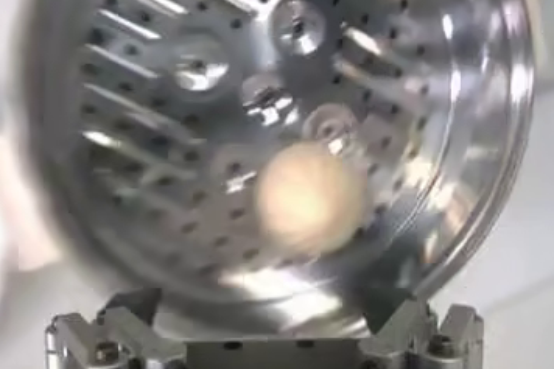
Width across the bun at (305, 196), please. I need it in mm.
76
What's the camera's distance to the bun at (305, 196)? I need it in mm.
336
